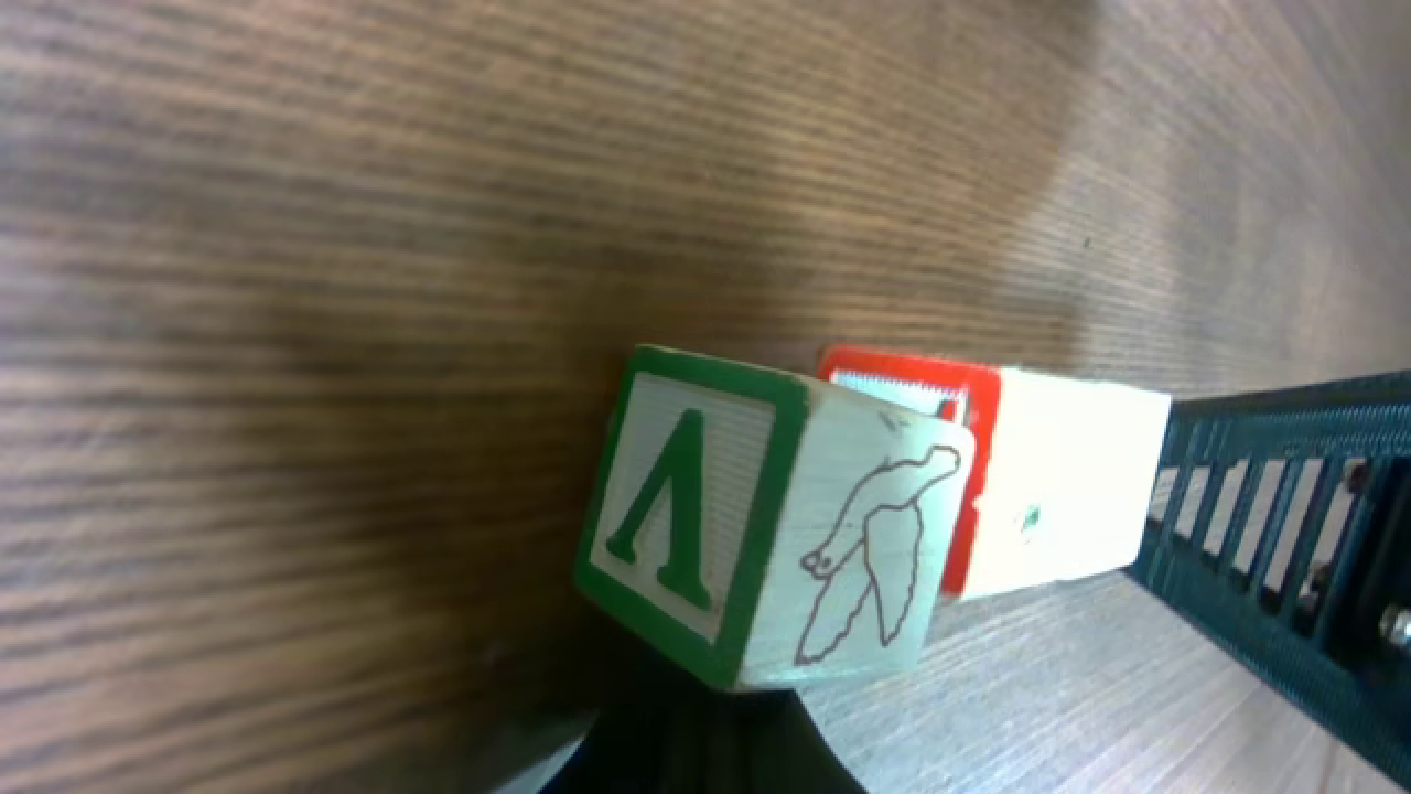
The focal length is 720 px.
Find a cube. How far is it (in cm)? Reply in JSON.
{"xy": [777, 508], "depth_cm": 6.5}
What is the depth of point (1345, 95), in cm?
28.1
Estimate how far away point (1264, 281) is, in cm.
25.3
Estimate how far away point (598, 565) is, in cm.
7.9
